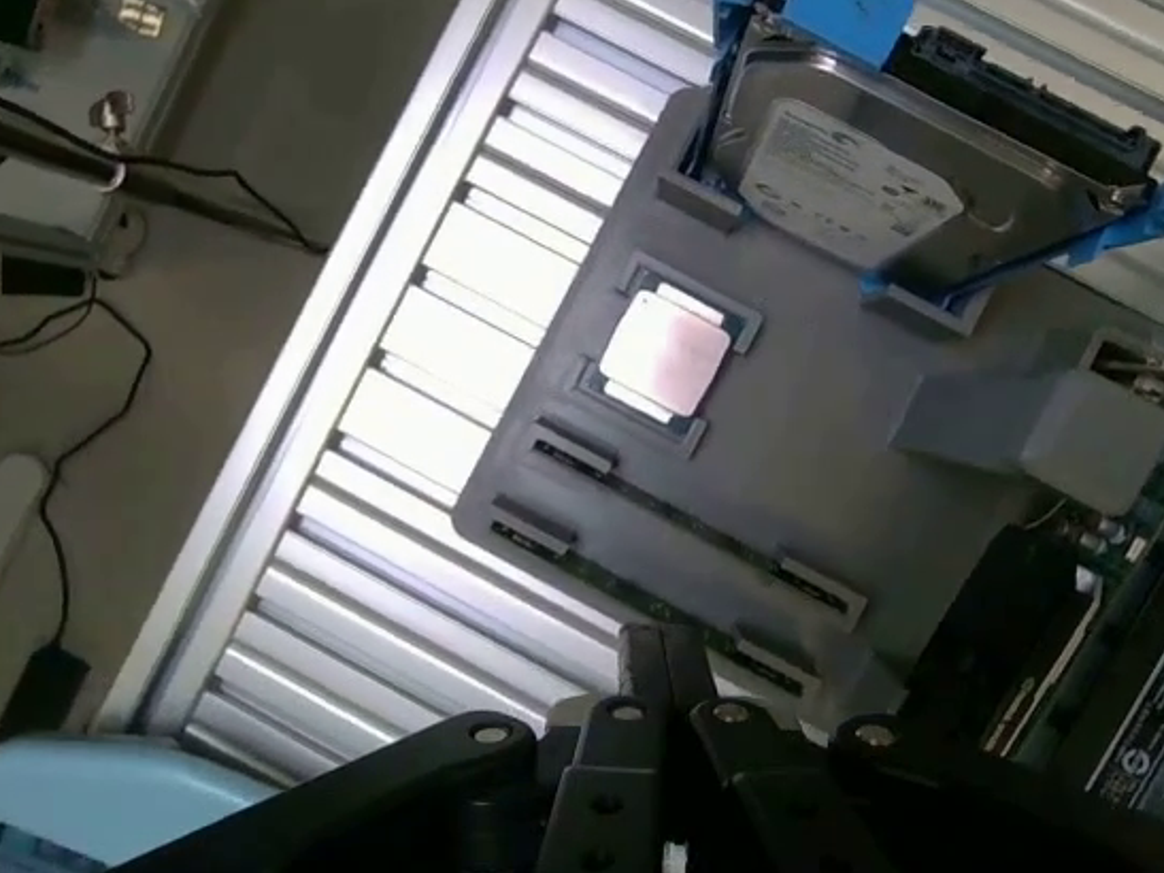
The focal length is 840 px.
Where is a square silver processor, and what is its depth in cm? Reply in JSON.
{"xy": [667, 350], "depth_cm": 32.9}
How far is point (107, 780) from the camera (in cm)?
32.0
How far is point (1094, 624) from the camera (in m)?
0.26
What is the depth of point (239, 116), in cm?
122.3
